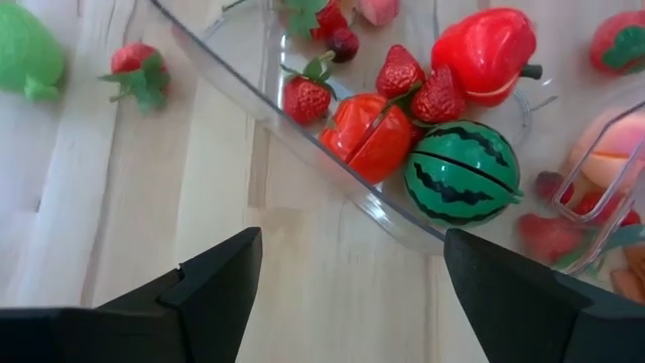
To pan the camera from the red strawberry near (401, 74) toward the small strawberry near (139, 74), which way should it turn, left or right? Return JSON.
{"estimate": "left"}

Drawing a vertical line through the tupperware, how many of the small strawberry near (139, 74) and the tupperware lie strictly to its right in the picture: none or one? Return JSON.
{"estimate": "none"}

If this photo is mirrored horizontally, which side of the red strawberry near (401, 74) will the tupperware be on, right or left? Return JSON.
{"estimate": "left"}

